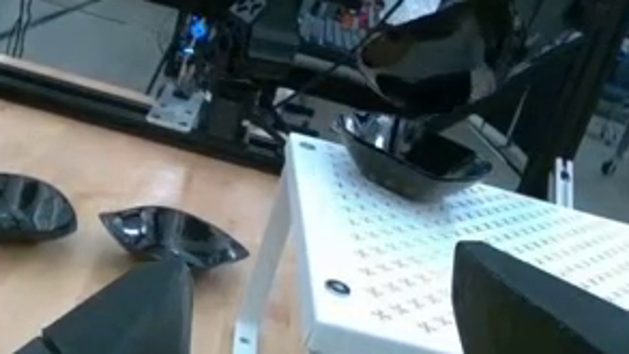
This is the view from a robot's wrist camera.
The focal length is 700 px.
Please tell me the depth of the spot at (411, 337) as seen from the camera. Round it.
23 cm

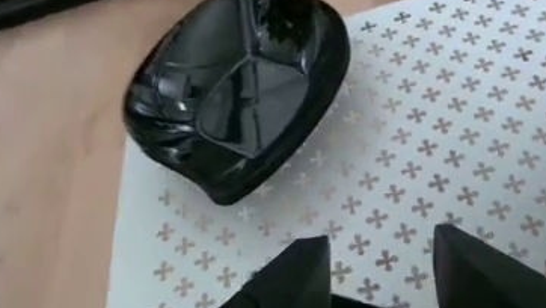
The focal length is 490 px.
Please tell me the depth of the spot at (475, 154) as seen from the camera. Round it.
17 cm

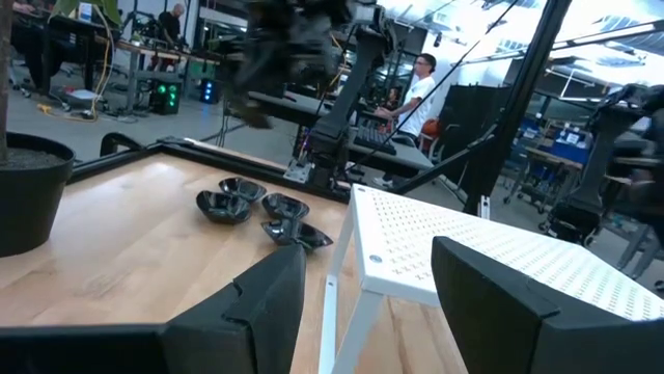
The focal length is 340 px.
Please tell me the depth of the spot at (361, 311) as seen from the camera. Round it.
23 cm

